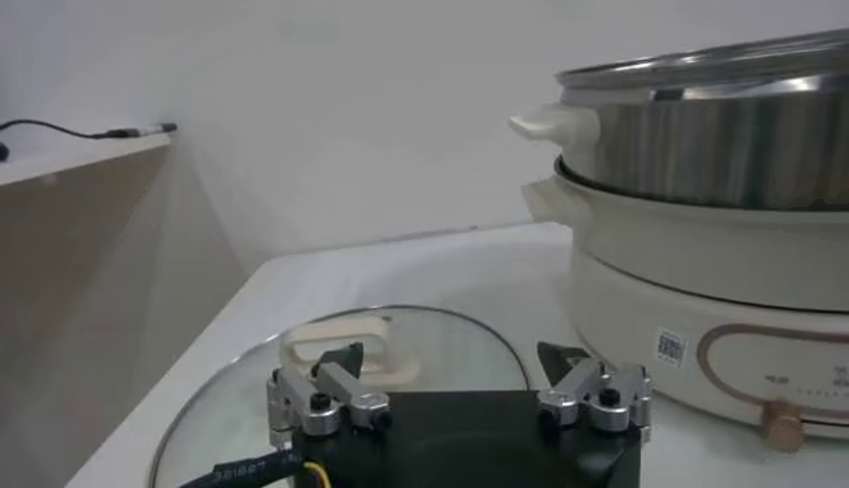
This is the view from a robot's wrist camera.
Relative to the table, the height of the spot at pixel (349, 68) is 25 cm.
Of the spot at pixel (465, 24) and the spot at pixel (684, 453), the spot at pixel (465, 24) is higher.
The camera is 23 cm above the table.
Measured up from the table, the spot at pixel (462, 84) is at 21 cm.
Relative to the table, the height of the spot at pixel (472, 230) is 0 cm.
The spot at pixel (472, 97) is 19 cm above the table.
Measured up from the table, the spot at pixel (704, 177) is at 16 cm.
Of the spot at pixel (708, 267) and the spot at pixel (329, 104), the spot at pixel (329, 104) is higher.
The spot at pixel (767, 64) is 22 cm above the table.
